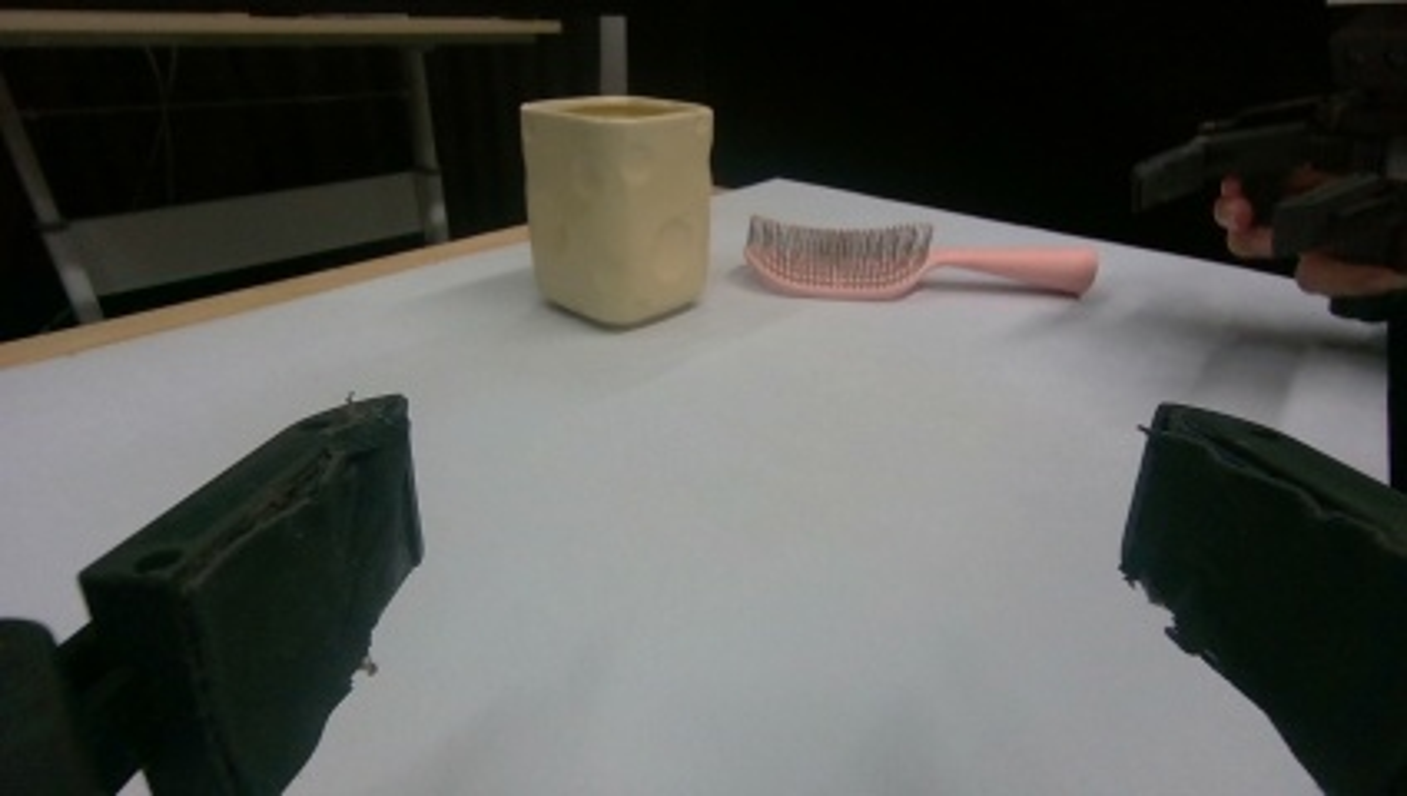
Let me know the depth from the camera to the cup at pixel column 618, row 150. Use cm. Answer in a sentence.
The camera sees the cup at pixel column 618, row 150 at a depth of 34.6 cm.

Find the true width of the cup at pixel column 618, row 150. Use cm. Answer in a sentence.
For the cup at pixel column 618, row 150, the width is 9.8 cm.

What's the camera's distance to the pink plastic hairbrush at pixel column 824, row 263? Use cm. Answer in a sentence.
The distance from the camera to the pink plastic hairbrush at pixel column 824, row 263 is 46.2 cm.

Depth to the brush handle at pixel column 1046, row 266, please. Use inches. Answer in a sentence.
Along the camera's viewing axis, the brush handle at pixel column 1046, row 266 is 18.2 in out.

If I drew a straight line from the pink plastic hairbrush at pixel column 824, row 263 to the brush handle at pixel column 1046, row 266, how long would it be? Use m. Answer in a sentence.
The distance separating the pink plastic hairbrush at pixel column 824, row 263 and the brush handle at pixel column 1046, row 266 is roughly 0.144 m.

